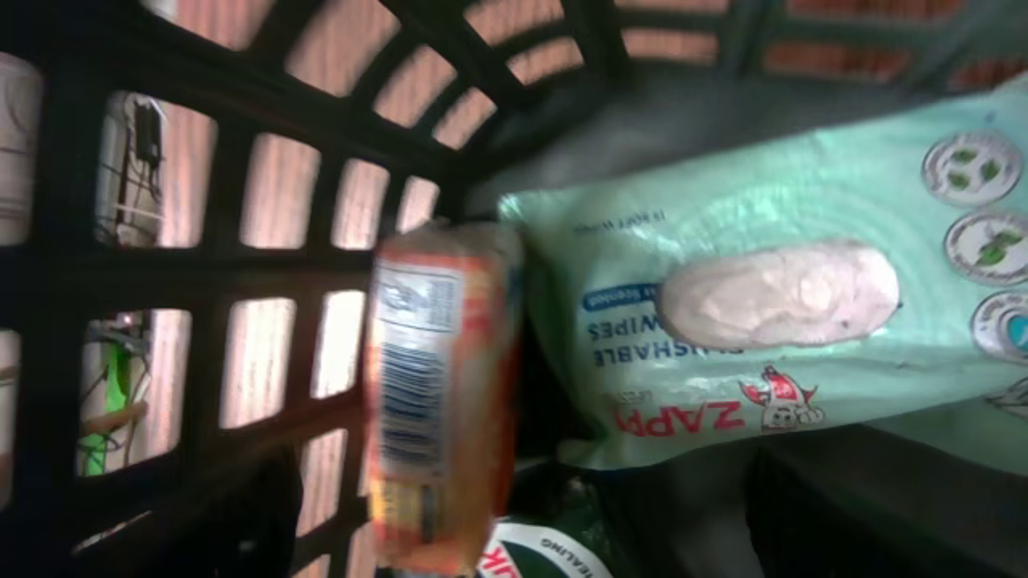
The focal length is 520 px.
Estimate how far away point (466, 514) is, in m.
0.111
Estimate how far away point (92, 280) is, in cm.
7.0
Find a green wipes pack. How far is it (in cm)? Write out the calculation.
Position in the image: (901, 183)
Edges: (762, 144), (822, 425)
Span in the image = sqrt((822 - 762)^2 + (425 - 144)^2) = 287 px
True span ≈ 6.1 cm
Depth = focal length * true span / span in the image = 520 * 6.1 / 287 = 11.1 cm
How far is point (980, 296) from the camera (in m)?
0.093
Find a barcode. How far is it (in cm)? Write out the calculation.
Position in the image: (412, 368)
Edges: (412, 350), (412, 464)
Span in the image = 464 - 350 = 114 px
True span ≈ 2.4 cm
Depth = focal length * true span / span in the image = 520 * 2.4 / 114 = 10.9 cm
